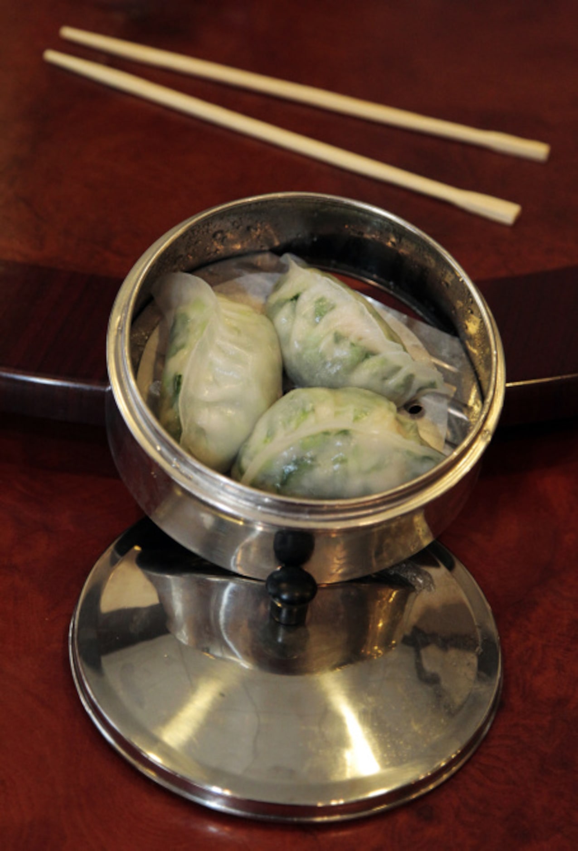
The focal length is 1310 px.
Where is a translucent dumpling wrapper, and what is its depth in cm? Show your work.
Position in the image: (332, 445)
Edges: (240, 450), (439, 452)
Apparent size = sqrt((439 - 240)**2 + (452 - 450)**2) = 199 px
Real size ~ 6.2 cm
Depth = focal length * real size / apparent size = 1310 * 6.2 / 199 = 40.8 cm
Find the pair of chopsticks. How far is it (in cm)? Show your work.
Position in the image: (285, 135)
Edges: (47, 50), (544, 159)
Apparent size = sqrt((544 - 47)**2 + (159 - 50)**2) = 509 px
Real size ~ 23.6 cm
Depth = focal length * real size / apparent size = 1310 * 23.6 / 509 = 60.7 cm
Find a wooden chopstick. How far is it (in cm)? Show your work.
Position in the image: (308, 94)
Edges: (60, 33), (546, 156)
Apparent size = sqrt((546 - 60)**2 + (156 - 33)**2) = 501 px
Real size ~ 23.5 cm
Depth = focal length * real size / apparent size = 1310 * 23.5 / 501 = 61.4 cm
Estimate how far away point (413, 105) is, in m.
0.624
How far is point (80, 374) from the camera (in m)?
0.474
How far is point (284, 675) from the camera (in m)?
0.422
